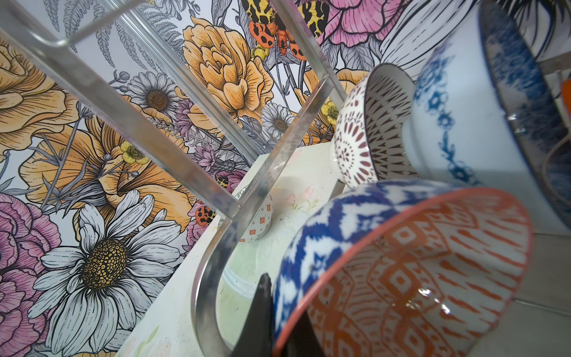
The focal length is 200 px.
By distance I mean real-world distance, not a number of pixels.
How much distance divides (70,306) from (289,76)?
2.146ft

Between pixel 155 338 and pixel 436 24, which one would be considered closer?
pixel 436 24

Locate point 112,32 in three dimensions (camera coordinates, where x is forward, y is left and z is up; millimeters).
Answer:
(489, 404, 318)

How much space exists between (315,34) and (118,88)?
488mm

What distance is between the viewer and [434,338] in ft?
0.365

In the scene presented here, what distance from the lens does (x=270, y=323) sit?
2.67 inches

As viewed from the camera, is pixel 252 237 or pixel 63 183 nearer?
pixel 252 237

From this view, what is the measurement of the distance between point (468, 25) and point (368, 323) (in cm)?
15.1

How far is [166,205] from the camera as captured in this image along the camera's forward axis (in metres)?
0.548

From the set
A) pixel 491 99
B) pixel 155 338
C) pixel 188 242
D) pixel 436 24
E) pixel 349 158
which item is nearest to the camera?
pixel 491 99

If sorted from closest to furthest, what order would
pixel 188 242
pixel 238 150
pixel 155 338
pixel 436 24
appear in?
pixel 436 24 → pixel 155 338 → pixel 188 242 → pixel 238 150

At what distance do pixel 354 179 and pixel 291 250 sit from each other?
7.9 centimetres

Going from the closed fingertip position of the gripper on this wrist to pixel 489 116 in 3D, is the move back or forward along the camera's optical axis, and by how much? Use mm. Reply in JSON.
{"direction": "back", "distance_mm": 17}

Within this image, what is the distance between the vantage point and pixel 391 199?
0.064 metres

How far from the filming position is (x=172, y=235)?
1.820 ft

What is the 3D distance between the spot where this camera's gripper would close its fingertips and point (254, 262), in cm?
25.5

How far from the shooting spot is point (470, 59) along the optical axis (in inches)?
3.26

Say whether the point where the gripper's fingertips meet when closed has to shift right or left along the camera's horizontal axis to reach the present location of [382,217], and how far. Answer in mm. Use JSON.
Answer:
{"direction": "right", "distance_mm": 31}

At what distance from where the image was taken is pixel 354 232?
59mm

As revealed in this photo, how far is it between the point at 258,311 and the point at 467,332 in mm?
115

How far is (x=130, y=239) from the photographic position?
50.1cm

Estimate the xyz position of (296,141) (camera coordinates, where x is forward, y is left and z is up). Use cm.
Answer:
(16.5, -1.5, 2.4)

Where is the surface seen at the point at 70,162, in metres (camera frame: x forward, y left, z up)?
(0.442, 0.458, 0.020)

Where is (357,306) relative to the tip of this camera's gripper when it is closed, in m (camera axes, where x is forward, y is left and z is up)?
(0.025, -0.048, -0.024)

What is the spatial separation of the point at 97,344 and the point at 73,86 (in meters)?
0.644

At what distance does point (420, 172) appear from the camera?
12.6 cm

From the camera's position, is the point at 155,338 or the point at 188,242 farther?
the point at 188,242
